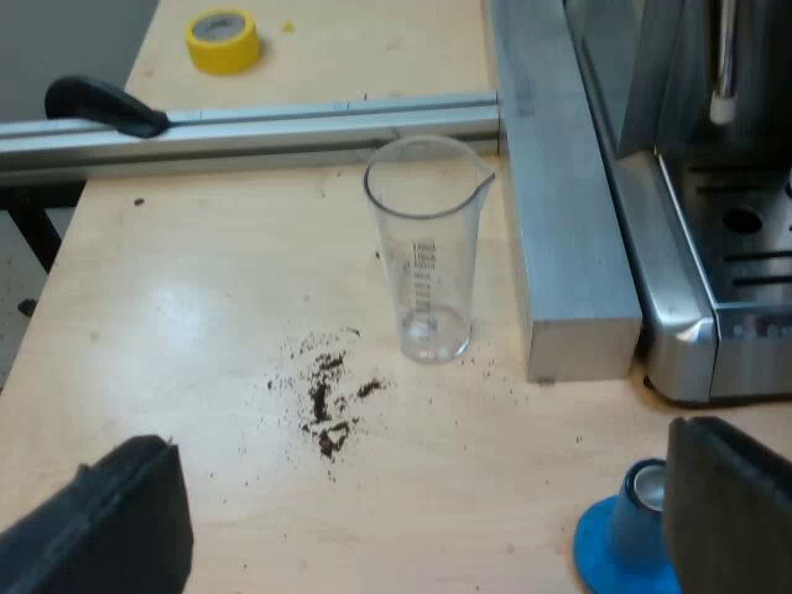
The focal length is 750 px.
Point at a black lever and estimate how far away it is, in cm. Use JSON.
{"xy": [105, 105], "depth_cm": 49.8}
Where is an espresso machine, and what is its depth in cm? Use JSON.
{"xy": [712, 198], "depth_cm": 39.0}
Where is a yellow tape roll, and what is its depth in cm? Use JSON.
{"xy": [224, 40], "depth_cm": 58.0}
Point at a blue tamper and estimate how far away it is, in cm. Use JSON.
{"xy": [623, 540], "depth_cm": 29.3}
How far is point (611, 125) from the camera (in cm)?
42.6
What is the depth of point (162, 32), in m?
0.637
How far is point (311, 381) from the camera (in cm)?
40.2
